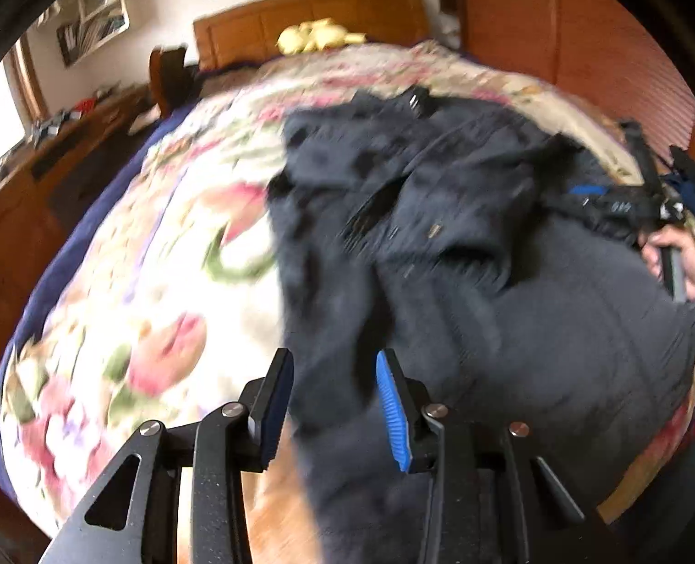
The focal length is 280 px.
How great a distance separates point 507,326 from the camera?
15.8 centimetres

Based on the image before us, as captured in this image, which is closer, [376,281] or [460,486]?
[460,486]

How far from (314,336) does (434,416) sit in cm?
11.5

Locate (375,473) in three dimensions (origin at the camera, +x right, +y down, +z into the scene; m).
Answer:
(0.013, 0.081, 0.100)

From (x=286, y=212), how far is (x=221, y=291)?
0.326ft

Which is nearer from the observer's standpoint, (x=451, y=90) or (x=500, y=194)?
(x=500, y=194)

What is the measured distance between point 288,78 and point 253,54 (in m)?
0.656

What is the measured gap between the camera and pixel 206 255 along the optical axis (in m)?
0.267

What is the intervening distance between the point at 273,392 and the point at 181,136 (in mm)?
788

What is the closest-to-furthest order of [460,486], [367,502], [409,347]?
[460,486] → [367,502] → [409,347]

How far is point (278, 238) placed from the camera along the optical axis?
249 mm

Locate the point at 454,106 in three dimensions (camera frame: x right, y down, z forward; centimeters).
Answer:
(21.6, -35.1, 45.8)

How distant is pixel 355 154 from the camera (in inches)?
12.57

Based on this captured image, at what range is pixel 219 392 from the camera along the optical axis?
16.6 centimetres

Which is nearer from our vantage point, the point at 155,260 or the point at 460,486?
the point at 460,486

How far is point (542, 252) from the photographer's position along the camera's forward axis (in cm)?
19.7

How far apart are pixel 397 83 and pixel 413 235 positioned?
72.8cm

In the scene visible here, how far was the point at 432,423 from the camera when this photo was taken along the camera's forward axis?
70 mm

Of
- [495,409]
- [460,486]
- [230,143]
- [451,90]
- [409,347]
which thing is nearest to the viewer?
[460,486]

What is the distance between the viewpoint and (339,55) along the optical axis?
1.076 m

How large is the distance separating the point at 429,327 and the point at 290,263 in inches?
4.62

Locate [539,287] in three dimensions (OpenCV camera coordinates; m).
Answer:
(0.139, 0.003, 0.170)

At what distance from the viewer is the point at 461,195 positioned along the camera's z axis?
21.7 cm
